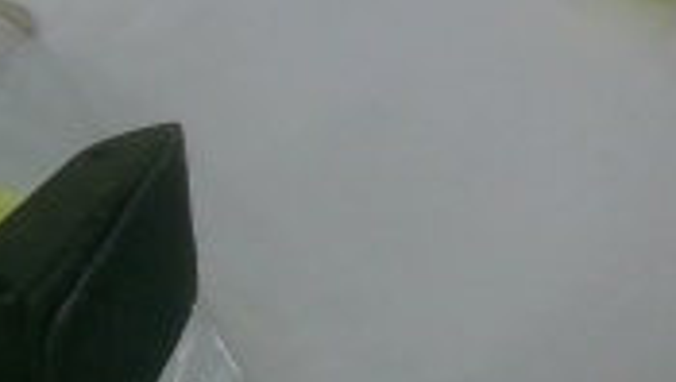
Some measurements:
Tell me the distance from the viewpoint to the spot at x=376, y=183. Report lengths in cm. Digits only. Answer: 34.3
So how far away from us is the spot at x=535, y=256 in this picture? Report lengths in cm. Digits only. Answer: 34.0
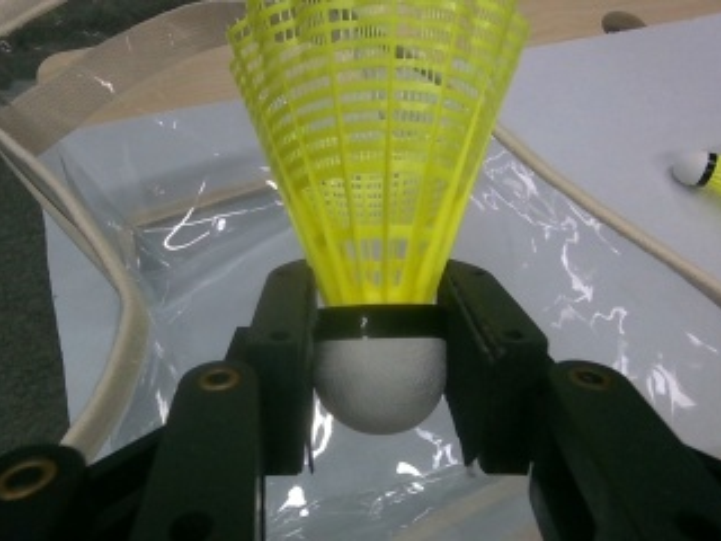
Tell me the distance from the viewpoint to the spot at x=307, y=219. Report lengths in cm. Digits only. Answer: 9.6
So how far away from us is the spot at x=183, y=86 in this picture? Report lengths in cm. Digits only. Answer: 36.8
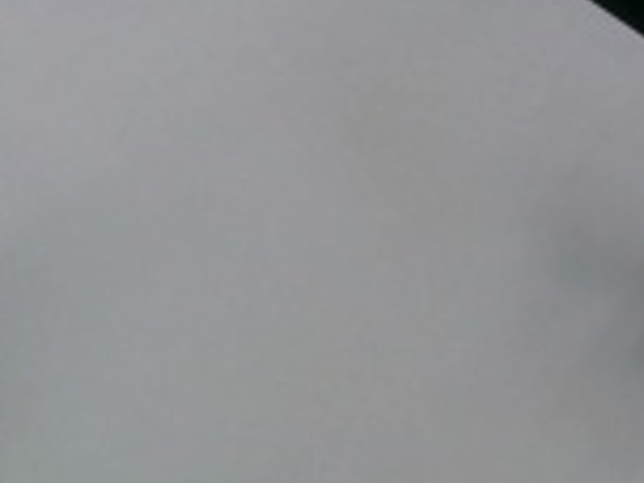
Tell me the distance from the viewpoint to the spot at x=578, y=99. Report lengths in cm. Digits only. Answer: 54.4
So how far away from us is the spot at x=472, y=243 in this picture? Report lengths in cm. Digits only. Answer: 44.2
